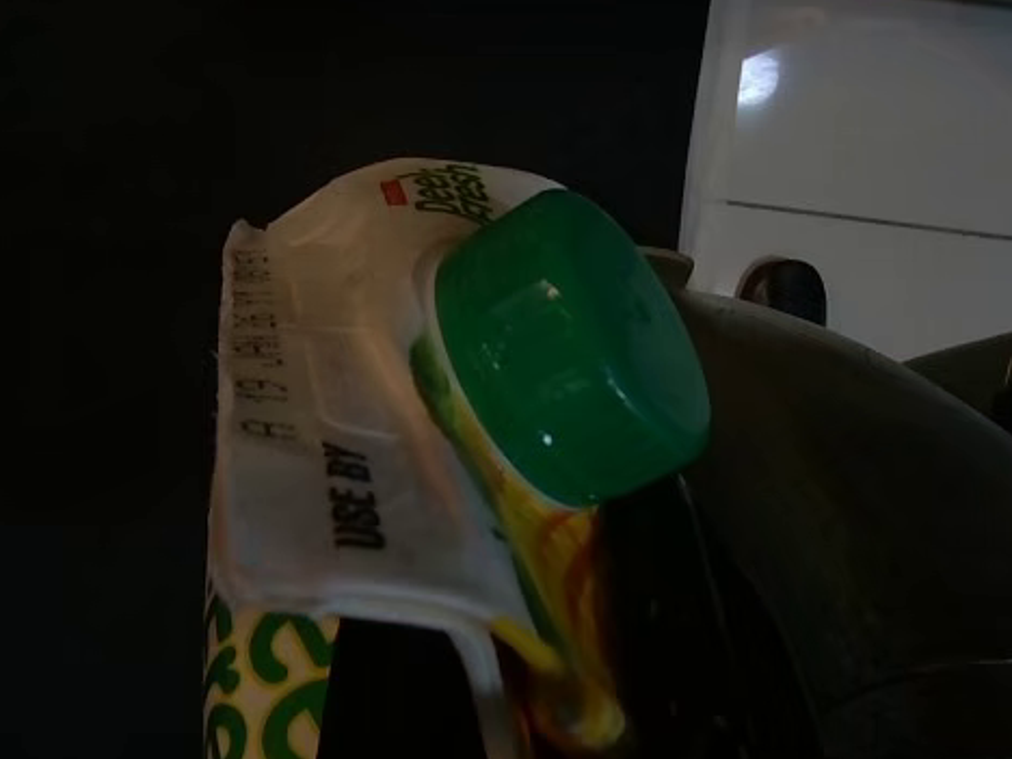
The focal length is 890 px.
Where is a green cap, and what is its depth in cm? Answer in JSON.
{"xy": [567, 342], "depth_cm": 6.8}
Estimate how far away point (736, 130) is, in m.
0.579
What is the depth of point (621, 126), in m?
0.521
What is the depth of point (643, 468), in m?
0.070
